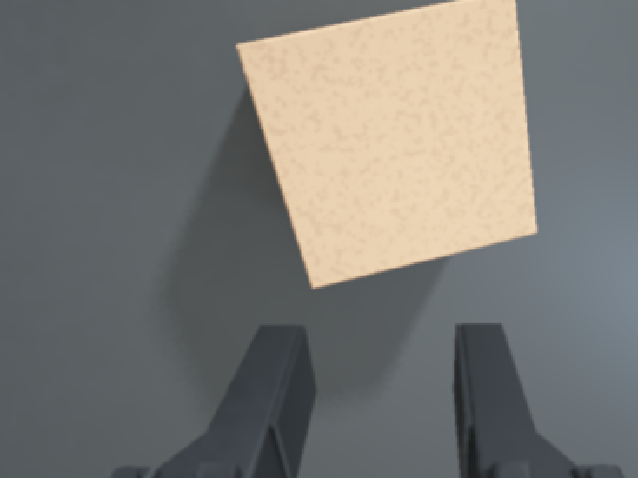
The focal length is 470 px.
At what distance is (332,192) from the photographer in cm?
19.8

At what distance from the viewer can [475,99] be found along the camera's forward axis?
18.0 cm

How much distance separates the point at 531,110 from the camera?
0.255 m

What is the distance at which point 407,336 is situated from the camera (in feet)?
1.041

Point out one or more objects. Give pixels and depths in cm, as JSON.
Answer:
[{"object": "box", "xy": [397, 134], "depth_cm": 18.7}]

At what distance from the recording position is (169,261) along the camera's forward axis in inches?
11.80

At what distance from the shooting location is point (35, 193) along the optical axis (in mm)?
286

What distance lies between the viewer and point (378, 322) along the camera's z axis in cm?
31.3

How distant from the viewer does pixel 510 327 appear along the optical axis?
0.313m
